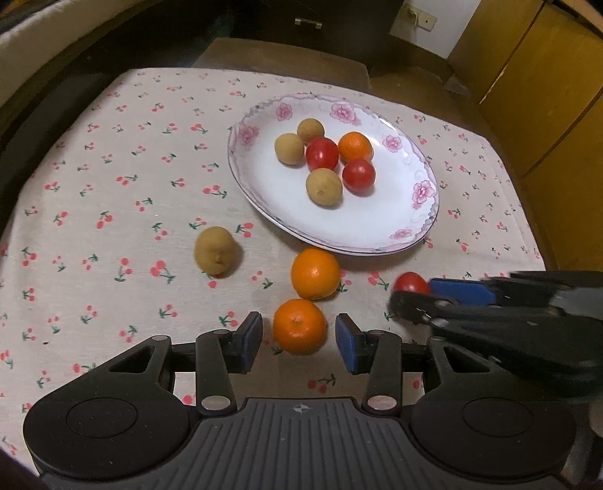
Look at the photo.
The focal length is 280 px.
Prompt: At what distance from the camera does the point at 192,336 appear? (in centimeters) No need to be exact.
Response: Approx. 17 centimeters

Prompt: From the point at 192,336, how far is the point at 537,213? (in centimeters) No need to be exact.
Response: Approx. 94 centimeters

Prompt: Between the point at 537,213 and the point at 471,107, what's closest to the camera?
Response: The point at 537,213

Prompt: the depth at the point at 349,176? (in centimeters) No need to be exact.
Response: Approx. 23 centimeters

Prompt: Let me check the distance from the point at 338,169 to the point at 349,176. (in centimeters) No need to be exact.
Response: Approx. 3 centimeters

